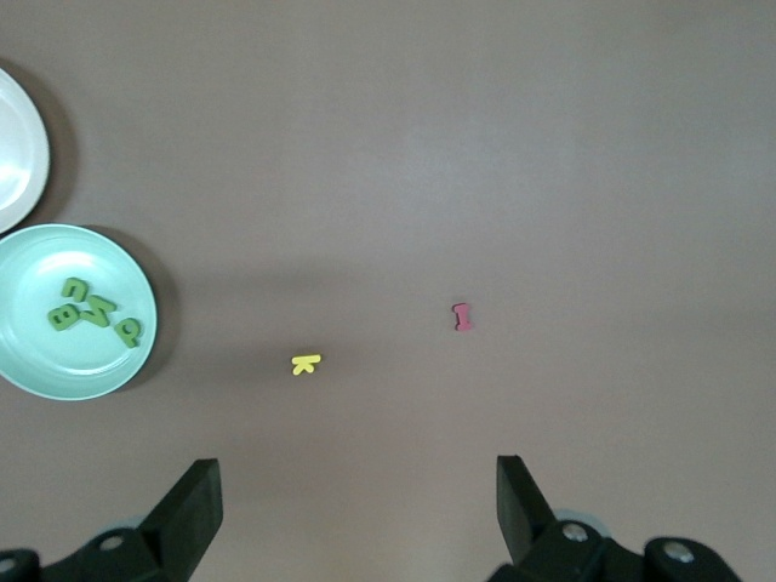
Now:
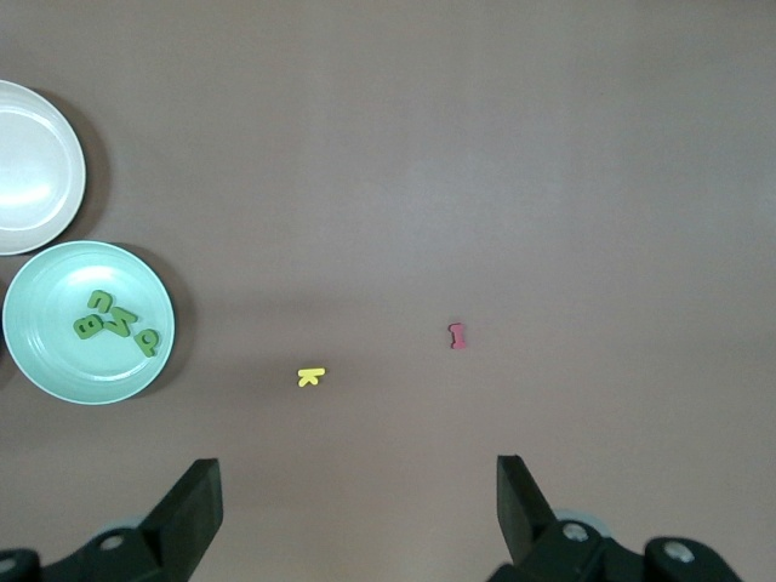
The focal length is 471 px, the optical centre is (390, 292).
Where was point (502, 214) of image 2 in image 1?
[509, 183]
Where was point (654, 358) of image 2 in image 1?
[672, 335]
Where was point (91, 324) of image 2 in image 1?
[66, 314]
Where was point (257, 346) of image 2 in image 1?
[247, 333]
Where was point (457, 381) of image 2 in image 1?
[463, 365]
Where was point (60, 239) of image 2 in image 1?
[26, 222]
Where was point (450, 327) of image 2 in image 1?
[454, 308]
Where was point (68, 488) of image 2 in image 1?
[53, 487]
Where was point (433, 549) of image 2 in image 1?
[440, 540]
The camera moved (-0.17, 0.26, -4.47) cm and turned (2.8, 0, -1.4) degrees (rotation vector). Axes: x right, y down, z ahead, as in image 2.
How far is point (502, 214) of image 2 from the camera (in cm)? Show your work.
Same point in image 1: (509, 183)
Lens distortion: small
With the camera's turn undone = (509, 183) rotated by (-2.8, 0, 1.4) degrees = (510, 210)
Shift in x = 510 - 502 = 8 px, too small to triangulate
Depth ≈ 59.7 cm
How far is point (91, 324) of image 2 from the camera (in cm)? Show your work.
Same point in image 1: (66, 314)
Lens distortion: small
With the camera's turn undone = (66, 314) rotated by (-2.8, 0, 1.4) degrees = (64, 329)
Shift in x = 64 - 91 = -27 px
Pixels from centre = 64 - 390 = -326 px
Depth = (focal length · move right - pixels from centre · move ahead) / shift = (471 · (-0.17) - (-326) · (-4.47)) / (-27) = (-80.07 - 1457.22) / (-27) = -1537.29 / (-27) = 56.9 cm
